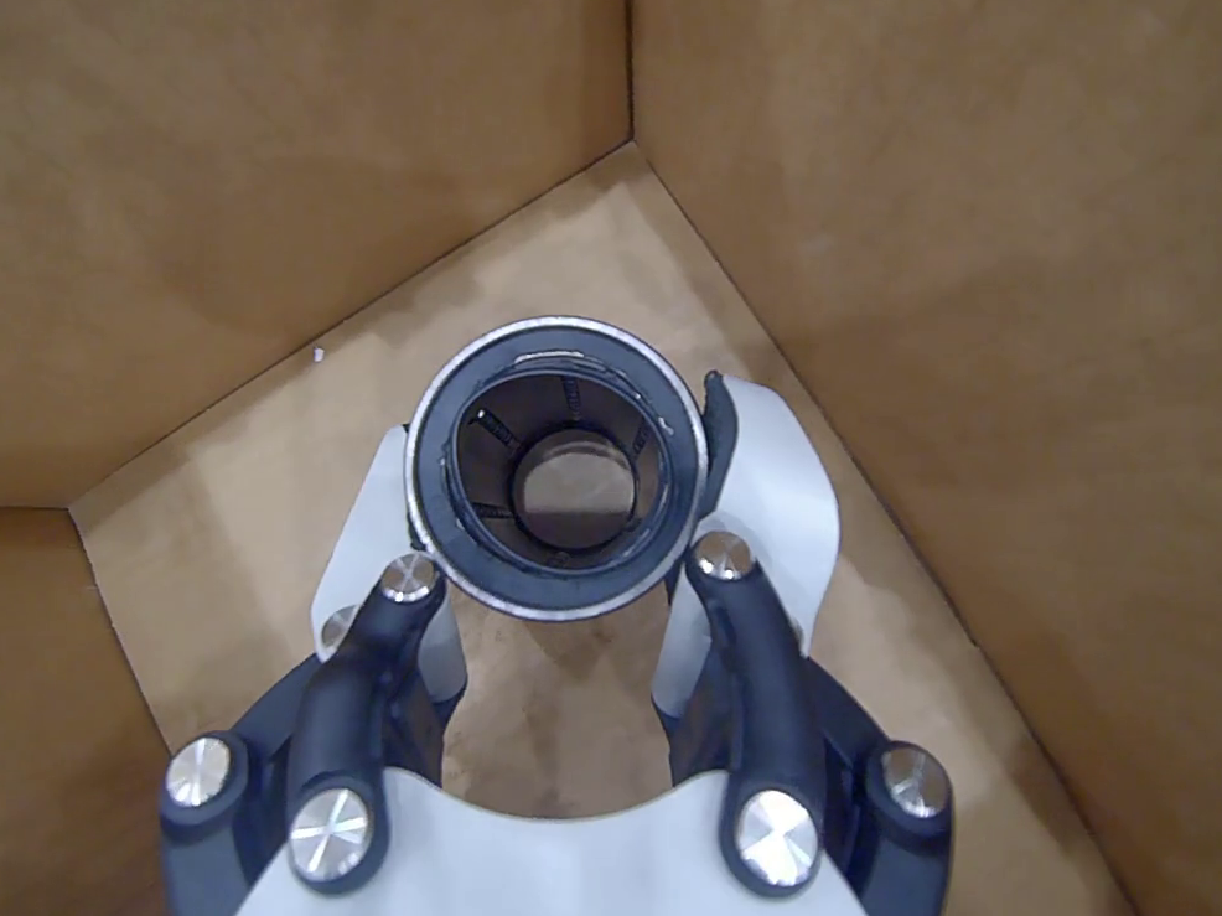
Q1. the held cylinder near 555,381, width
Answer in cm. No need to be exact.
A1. 5 centimeters.

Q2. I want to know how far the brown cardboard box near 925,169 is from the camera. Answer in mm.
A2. 77 millimeters.

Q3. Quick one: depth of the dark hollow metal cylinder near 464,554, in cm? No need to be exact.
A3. 10 centimeters.

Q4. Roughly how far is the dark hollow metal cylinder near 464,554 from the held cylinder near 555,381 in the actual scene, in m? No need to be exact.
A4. 0.03 meters.

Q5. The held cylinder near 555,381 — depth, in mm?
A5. 105 millimeters.

